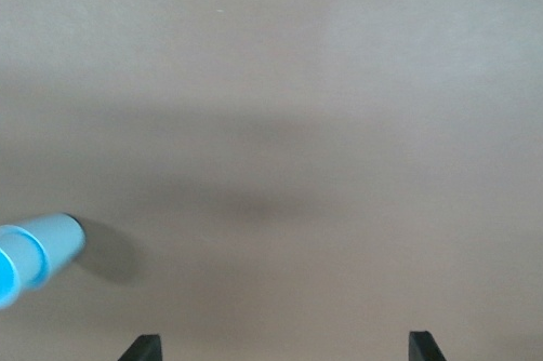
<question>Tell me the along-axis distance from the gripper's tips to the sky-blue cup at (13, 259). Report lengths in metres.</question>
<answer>0.272 metres.</answer>
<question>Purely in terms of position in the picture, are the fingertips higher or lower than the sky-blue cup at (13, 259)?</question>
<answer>Lower.</answer>
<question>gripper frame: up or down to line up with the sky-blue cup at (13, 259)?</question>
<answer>Down.</answer>
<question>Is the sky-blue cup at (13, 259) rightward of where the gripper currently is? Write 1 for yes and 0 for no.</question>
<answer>0</answer>
